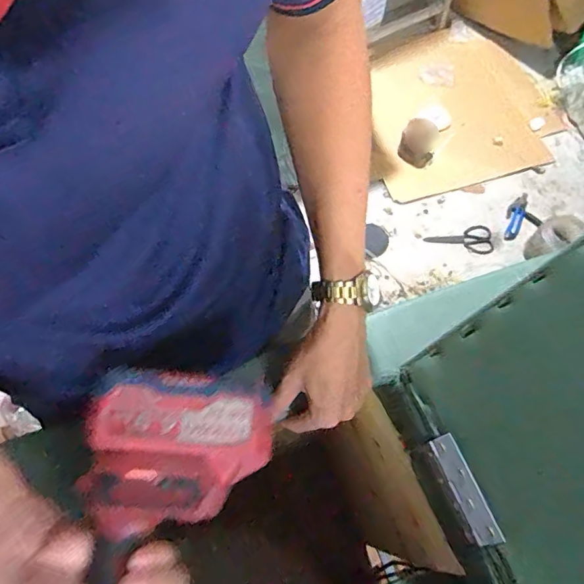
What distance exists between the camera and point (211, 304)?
1.215 ft

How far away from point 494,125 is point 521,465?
152.8 centimetres

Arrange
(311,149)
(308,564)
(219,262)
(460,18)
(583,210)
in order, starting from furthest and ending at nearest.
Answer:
(460,18) → (583,210) → (308,564) → (311,149) → (219,262)

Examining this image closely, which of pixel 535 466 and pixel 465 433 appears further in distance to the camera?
pixel 465 433

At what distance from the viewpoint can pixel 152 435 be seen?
0.294 metres

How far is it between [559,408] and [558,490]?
0.066m

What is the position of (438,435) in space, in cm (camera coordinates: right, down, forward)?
(13.8, 13.5, 43.9)

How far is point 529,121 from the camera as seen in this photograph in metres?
1.634

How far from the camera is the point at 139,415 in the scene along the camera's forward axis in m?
0.296

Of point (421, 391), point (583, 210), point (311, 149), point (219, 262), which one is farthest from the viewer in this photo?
point (583, 210)

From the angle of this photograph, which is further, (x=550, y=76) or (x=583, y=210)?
(x=550, y=76)

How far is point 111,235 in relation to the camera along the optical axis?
0.257 m

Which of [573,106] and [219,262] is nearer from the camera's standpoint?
[219,262]

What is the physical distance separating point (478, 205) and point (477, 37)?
728mm

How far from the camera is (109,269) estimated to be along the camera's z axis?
27.2cm

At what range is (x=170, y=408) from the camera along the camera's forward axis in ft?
0.988

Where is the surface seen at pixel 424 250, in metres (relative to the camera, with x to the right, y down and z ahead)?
(0.403, -0.125, 1.420)

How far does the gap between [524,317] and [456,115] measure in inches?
58.48

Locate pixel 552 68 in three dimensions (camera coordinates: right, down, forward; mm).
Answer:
(923, -793, 1652)

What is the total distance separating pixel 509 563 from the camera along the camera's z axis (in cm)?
38.7

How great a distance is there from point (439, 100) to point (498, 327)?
1.520m

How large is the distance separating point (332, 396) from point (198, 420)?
0.153 m

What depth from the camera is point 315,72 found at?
0.368m
